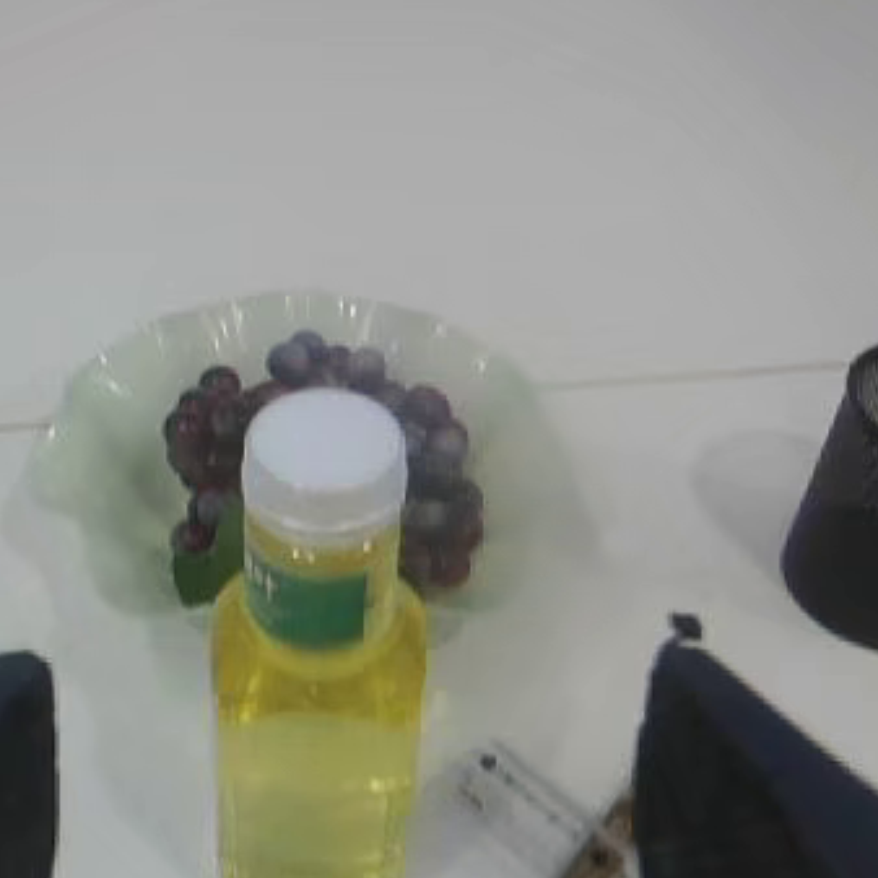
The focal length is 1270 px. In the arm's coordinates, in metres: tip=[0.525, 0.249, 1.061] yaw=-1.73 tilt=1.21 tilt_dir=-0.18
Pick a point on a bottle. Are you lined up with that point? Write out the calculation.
Bottle: pixel (318, 679)
Where the gripper would land if it went straight down: below the image
Error right in the image ≈ 0.005 m
Error up in the image ≈ 0.133 m
Image right, in the arm's axes = (cos(yaw), sin(yaw)) = (cos(-1.73), sin(-1.73)) = (-0.159, -0.987)
Image up, in the arm's axes = (-sin(yaw), cos(yaw)) = (0.987, -0.159)
Move = error right · image right + error up · image up = 0.005 · (-0.159, -0.987) + 0.133 · (0.987, -0.159) = (0.130, -0.026) m
Goal = tip + move = (0.525, 0.249) + (0.130, -0.026) = (0.655, 0.223) m
Distance to move = √(0.130² + (-0.026)²) = 0.133 m
Lined up (within 0.02 m)? 0.133 ≥ 0.02, so no
